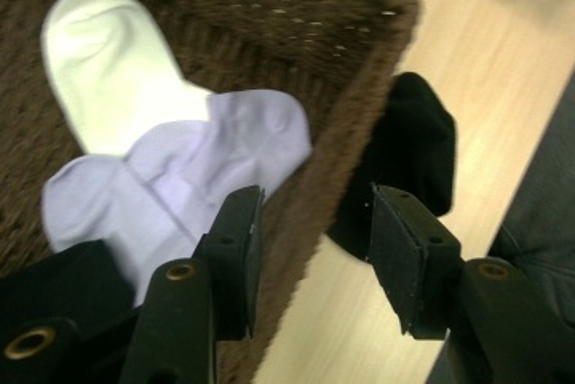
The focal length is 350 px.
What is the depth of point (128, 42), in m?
0.236
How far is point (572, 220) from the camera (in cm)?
40.8
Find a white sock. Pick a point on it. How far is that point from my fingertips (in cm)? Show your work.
Where the fingertips would meet: pixel (314, 215), depth ≈ 11.4 cm
White sock: pixel (123, 92), depth ≈ 23.6 cm
Ahead = object depth - fingertip depth = 23.6 - 11.4 = 12.2 cm
Right of the fingertips ≈ -11.9 cm
Down from the fingertips ≈ -7.6 cm
Total distance = sqrt(ahead^2 + right^2 + down^2) = sqrt(12.2^2 + (-11.9)^2 + (-7.6)^2) = 18.7 cm
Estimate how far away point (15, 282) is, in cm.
19.6
